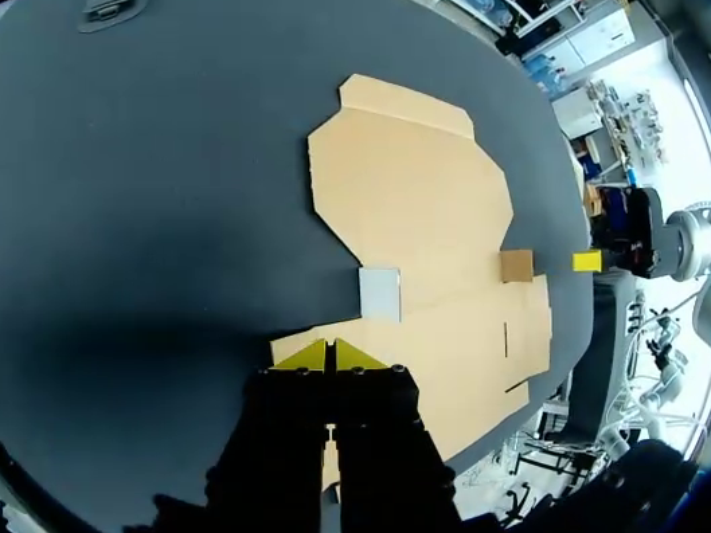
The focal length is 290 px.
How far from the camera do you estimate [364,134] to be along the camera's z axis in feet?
0.733

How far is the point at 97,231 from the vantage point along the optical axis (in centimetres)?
12.4

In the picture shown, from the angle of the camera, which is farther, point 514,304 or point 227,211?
point 514,304

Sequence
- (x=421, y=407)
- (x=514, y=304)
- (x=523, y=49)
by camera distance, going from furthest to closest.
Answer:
(x=523, y=49), (x=514, y=304), (x=421, y=407)

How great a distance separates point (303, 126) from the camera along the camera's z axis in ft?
0.655

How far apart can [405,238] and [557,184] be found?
1.430ft

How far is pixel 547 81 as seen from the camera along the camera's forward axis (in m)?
2.222

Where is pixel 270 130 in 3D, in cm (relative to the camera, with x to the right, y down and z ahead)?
(-6.2, -10.0, 18.7)

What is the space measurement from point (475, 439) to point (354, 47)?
0.454m

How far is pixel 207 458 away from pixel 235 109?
0.257 metres

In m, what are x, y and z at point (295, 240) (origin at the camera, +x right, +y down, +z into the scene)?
(-0.041, -0.017, 0.190)

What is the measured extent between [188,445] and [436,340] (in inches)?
8.54

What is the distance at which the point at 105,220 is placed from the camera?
0.418ft

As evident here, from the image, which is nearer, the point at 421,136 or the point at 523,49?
the point at 421,136

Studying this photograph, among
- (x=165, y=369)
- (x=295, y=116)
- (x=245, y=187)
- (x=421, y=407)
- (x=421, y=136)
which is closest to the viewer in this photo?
(x=165, y=369)

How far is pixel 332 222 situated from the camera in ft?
0.660

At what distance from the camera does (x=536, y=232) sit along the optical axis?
1.183ft

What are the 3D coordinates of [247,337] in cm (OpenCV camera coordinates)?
(-6.8, 4.7, 17.0)

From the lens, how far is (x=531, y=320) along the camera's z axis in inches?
12.41

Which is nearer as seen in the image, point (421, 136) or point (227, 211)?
point (227, 211)

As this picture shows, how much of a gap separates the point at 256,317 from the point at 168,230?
3.15 inches

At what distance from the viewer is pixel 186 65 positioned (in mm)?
153

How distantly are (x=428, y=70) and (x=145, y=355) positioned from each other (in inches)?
15.92
